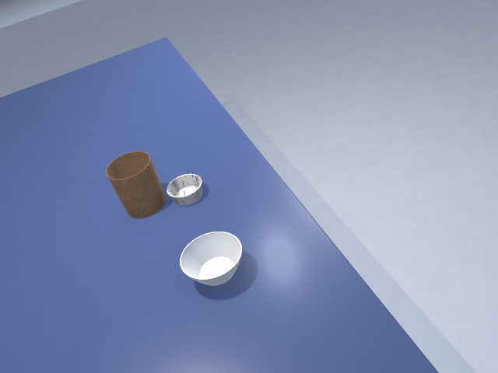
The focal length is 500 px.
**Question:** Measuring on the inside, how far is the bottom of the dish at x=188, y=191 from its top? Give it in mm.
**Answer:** 21 mm

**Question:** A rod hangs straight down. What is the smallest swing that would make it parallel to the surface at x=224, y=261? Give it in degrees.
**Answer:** 88°

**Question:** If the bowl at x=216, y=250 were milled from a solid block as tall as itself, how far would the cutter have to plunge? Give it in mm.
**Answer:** 33 mm

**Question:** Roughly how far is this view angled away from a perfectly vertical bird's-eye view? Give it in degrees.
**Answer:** 52°

